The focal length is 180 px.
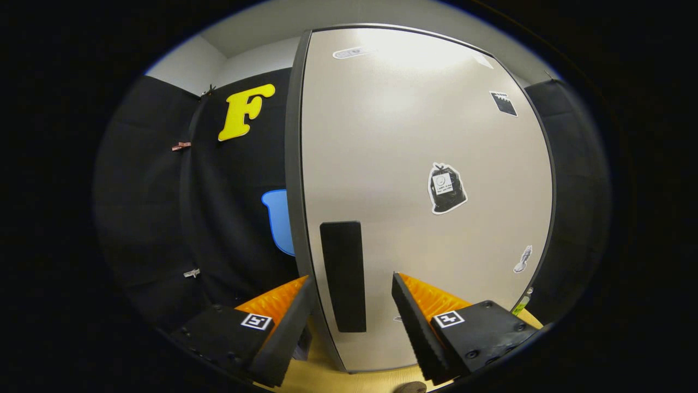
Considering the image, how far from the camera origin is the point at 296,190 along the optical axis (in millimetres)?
163

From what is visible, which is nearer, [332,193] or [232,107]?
[332,193]

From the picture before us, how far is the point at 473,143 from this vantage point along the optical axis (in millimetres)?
160

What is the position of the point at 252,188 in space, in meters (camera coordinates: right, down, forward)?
(-0.512, -0.090, 0.797)

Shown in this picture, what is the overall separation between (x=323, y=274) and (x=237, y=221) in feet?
2.742

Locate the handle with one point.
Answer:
(343, 275)

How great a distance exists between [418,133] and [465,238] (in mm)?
139

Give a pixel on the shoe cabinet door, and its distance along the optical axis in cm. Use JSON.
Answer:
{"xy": [414, 164], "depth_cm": 16.2}

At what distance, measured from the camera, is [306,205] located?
165 mm

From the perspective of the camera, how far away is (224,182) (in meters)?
0.789

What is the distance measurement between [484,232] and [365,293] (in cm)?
15.8

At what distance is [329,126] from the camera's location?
160mm

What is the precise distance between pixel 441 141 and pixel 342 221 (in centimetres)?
14.0

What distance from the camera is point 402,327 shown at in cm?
17.7

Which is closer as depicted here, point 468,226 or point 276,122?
point 468,226

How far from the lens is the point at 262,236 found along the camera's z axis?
797mm

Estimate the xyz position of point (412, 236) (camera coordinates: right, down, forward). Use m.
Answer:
(0.058, 0.037, 0.167)

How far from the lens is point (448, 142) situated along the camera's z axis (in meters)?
0.160
